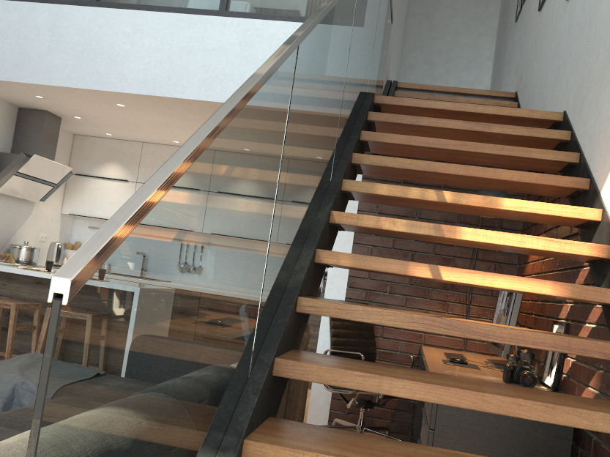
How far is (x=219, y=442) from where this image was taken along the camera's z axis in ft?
5.00

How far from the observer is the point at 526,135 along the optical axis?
352cm

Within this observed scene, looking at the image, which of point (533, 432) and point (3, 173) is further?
point (3, 173)

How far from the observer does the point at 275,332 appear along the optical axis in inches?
75.5

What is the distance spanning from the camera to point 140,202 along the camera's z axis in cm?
91

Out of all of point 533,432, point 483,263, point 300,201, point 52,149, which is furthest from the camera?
point 52,149

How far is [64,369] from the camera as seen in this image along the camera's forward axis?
0.76m

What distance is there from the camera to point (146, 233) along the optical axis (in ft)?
3.12

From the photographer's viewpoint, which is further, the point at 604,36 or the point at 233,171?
the point at 604,36

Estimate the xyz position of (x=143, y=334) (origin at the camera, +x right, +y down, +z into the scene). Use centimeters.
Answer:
(-25, 16, 99)

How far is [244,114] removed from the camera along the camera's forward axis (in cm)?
138

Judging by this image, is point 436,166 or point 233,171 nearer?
point 233,171

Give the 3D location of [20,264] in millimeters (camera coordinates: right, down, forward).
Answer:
(-2534, 323, 5764)

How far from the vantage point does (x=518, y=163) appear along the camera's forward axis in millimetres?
3432

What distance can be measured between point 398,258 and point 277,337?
305 centimetres

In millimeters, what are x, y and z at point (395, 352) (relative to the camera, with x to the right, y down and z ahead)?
(669, 915, 4786)

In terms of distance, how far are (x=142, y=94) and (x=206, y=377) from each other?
14.2 feet

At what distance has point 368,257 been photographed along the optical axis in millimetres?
2331

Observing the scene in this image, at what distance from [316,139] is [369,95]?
1652 mm

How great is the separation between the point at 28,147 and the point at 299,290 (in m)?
5.22

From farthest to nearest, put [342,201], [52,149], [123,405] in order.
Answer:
[52,149]
[342,201]
[123,405]

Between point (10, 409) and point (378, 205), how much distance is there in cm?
288

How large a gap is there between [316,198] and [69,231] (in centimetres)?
601
